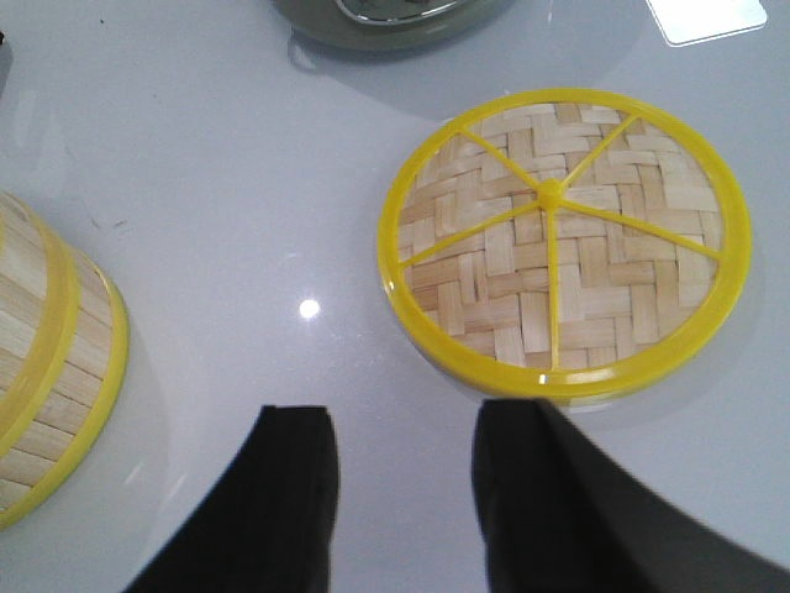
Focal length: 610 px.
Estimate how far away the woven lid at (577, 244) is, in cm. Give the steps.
Actual size ≈ 21.5 cm
Edges: (379, 244), (749, 244)
Apparent size = 749 - 379 = 370 px
Depth = focal length · actual size / apparent size = 610 · 21.5 / 370 = 35.4 cm
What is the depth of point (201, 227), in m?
0.46
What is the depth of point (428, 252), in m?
0.38
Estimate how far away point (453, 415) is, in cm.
35.2
